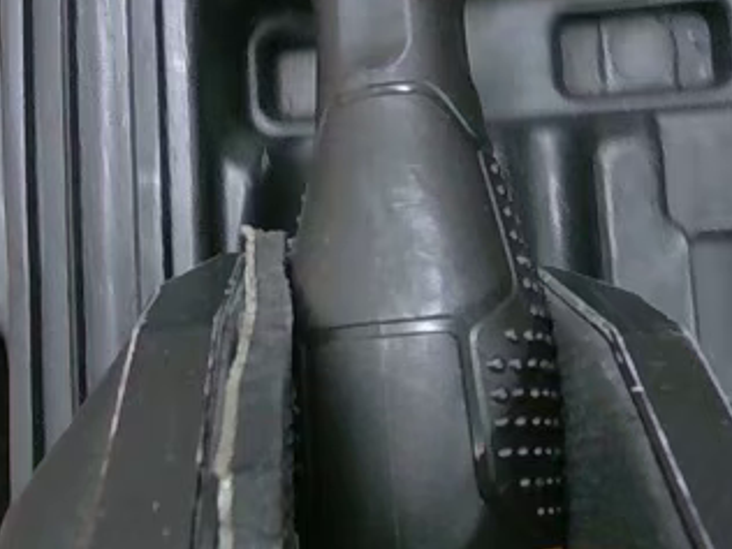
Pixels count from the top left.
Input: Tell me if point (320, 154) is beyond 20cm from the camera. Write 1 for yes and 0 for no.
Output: 0
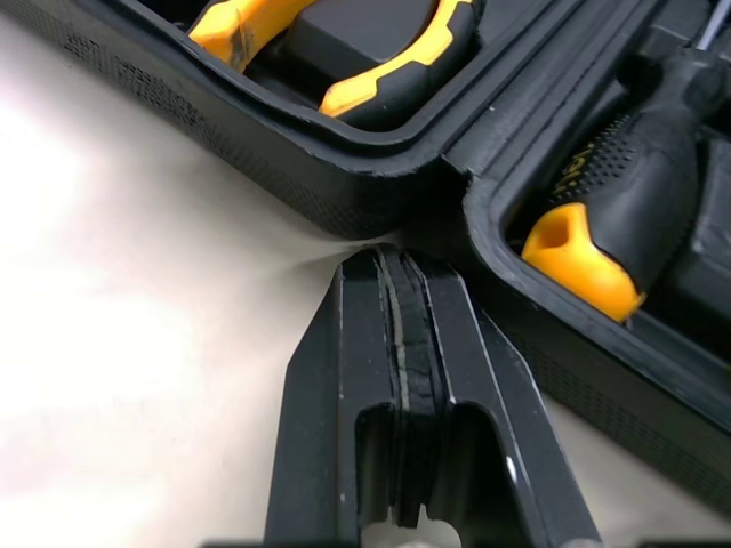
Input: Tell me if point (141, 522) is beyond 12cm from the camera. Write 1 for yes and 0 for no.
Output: 0
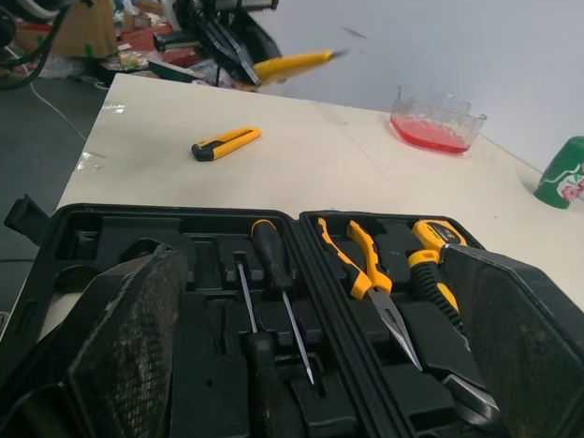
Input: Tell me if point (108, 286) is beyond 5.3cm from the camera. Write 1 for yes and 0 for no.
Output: 1
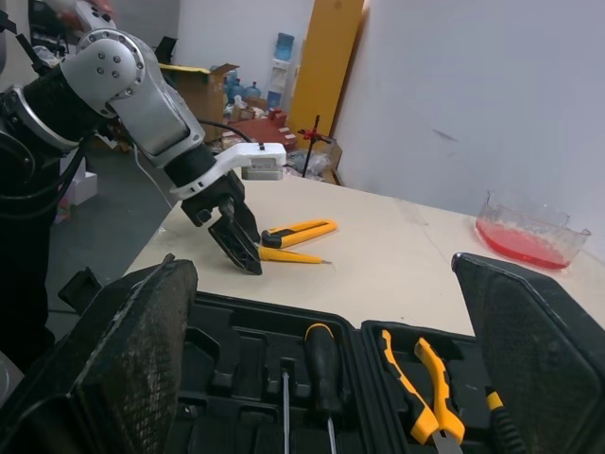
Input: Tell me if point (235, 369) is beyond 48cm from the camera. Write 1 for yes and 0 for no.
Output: 0
